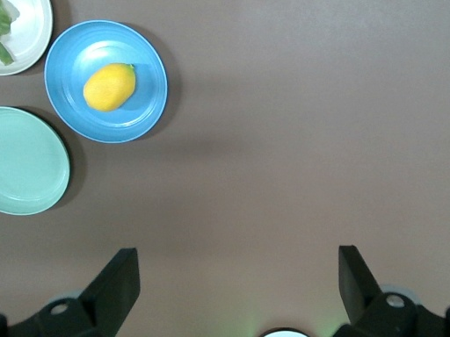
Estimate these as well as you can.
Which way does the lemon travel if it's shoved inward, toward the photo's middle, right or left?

right

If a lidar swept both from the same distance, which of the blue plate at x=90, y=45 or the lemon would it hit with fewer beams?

the lemon

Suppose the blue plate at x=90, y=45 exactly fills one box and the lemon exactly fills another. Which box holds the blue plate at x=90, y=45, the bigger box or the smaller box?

the bigger box

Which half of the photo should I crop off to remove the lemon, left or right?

left

